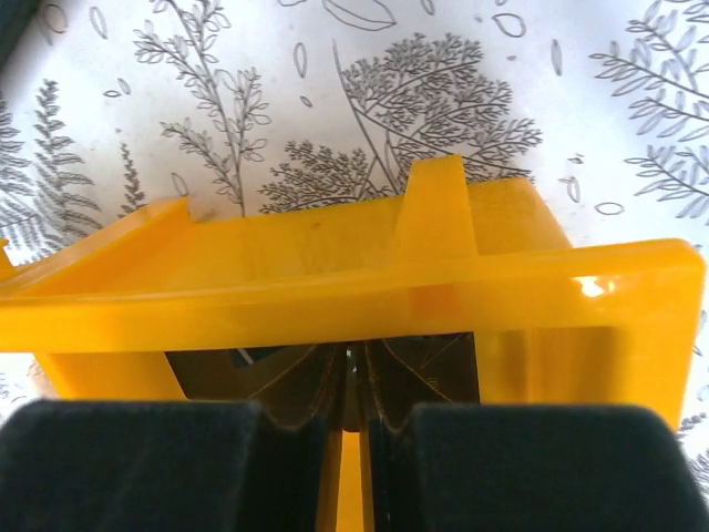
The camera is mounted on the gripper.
**If you measured straight from the point at (233,49) to the point at (113,453) with a ruler, what would you get, in cm? Round it. Digits only.**
12

**what depth is the point at (558,65) at
(in cm) Round it. Digits only.**
11

**Which lies at the greater depth: the point at (113,453) or the point at (246,20)?**
point at (246,20)

**From the camera, how far is the point at (36,394), in cm? Round it. Digits only.**
21

**What's the z-distance of the point at (33,108) from the camera, in cm? Round it. Digits only.**
14

